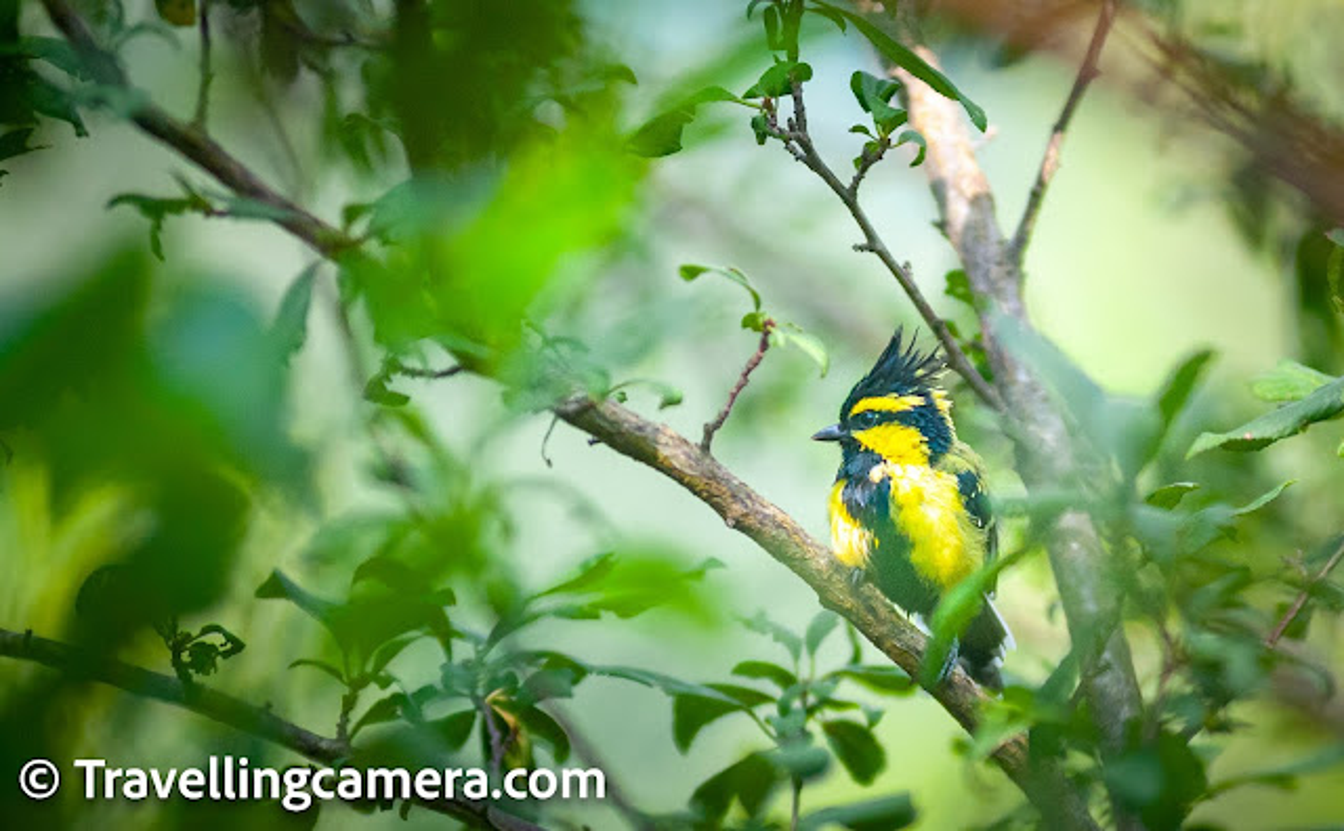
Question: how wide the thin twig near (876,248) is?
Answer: 0.005 m

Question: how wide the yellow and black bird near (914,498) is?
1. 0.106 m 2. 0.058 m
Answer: 2. 0.058 m

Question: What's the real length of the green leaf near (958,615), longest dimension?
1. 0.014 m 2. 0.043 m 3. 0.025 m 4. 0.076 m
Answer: 2. 0.043 m

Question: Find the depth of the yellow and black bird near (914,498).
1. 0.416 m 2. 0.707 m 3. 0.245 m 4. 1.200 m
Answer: 2. 0.707 m

